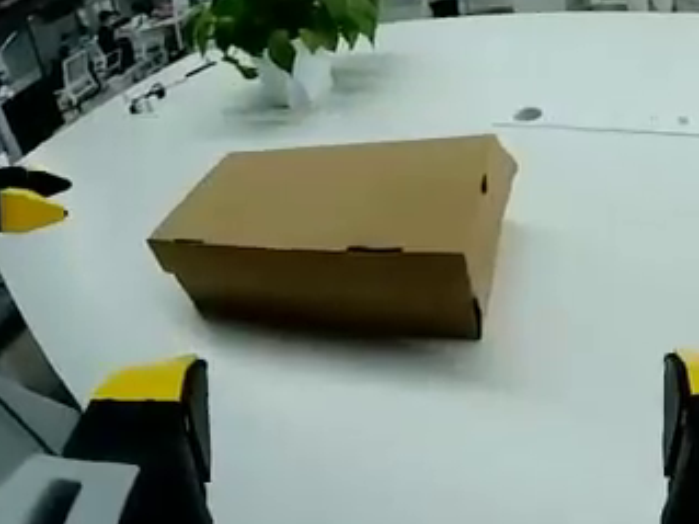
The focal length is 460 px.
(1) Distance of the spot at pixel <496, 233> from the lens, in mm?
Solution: 352 mm, roughly.
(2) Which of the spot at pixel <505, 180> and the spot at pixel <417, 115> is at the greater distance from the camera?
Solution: The farther one is the spot at pixel <417, 115>.
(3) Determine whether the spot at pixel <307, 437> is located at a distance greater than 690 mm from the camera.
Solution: No
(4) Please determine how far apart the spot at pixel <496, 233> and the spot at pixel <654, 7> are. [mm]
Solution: It's about 2654 mm.
